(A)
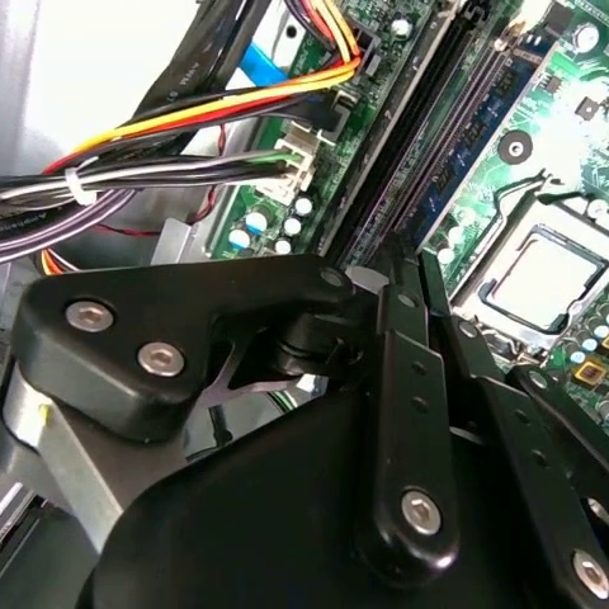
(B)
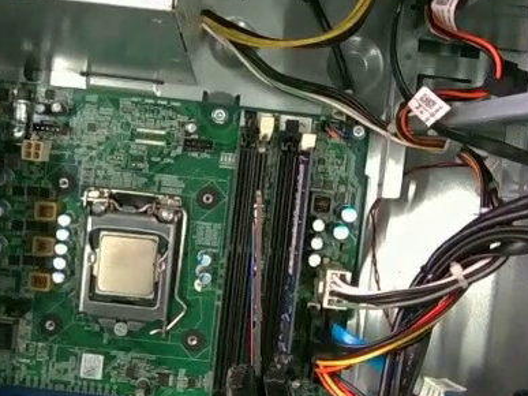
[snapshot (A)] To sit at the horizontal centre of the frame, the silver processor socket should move left.
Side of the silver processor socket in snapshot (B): left.
